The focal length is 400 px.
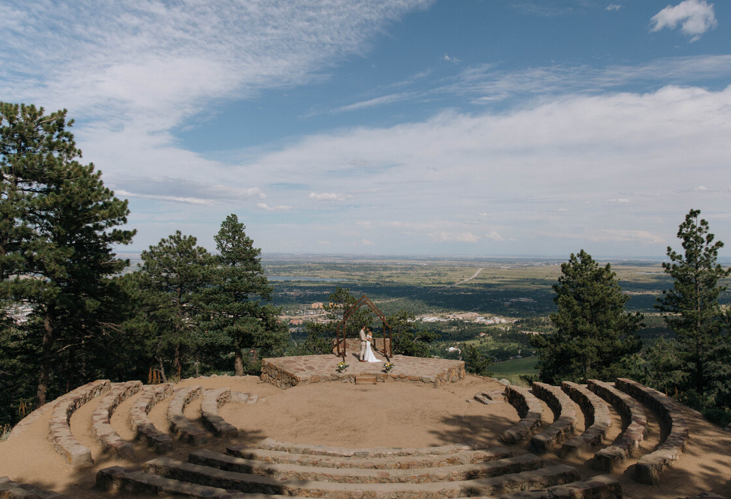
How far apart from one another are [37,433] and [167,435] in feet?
12.5

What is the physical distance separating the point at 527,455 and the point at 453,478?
2054 millimetres

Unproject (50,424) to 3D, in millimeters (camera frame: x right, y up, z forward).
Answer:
(-8434, -4684, 10768)

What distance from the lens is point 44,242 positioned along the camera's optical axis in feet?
51.6

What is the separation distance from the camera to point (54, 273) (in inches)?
626

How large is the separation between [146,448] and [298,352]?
25058 mm

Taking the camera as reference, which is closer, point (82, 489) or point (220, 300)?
point (82, 489)

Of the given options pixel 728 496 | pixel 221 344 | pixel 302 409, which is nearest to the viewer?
pixel 728 496

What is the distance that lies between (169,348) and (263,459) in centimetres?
2433

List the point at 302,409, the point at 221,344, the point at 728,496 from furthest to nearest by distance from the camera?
the point at 221,344 → the point at 302,409 → the point at 728,496

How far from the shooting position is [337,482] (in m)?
7.74

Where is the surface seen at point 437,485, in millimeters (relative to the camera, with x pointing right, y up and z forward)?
(1349, -4388, 7501)

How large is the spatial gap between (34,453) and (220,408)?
524 cm

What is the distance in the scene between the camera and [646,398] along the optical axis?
540 inches

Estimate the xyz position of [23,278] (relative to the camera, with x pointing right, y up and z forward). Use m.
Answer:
(-13.75, -1.15, 16.07)

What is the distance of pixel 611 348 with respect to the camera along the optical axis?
2578 cm

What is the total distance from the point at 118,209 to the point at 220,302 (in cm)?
954

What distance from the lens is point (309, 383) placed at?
16.6 meters

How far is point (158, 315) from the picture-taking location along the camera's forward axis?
83.9 feet

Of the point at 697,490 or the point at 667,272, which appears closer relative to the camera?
the point at 697,490

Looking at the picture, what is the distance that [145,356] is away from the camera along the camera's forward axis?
89.6ft

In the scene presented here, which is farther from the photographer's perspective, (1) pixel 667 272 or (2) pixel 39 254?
(1) pixel 667 272

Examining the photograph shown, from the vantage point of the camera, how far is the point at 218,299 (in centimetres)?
2620
